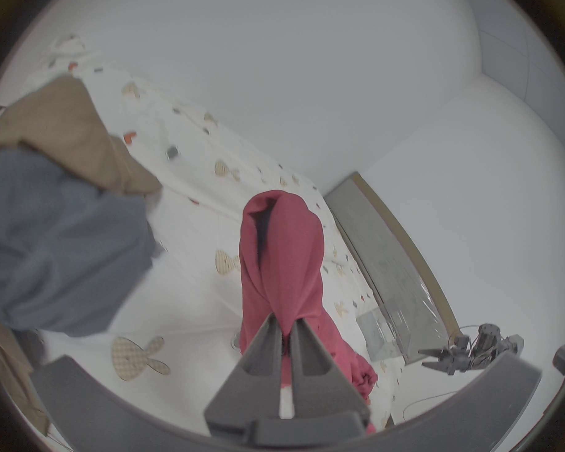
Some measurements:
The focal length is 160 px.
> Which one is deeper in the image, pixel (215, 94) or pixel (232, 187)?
Pixel (215, 94)
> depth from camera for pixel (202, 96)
55.4 cm
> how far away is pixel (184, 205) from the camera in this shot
35.1 cm
